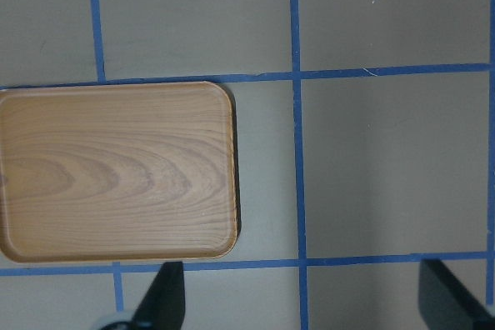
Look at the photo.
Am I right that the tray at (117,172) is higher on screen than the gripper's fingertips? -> Yes
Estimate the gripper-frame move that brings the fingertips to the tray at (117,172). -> Left 20.7cm, down 3.2cm, forward 33.0cm
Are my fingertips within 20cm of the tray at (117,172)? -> No
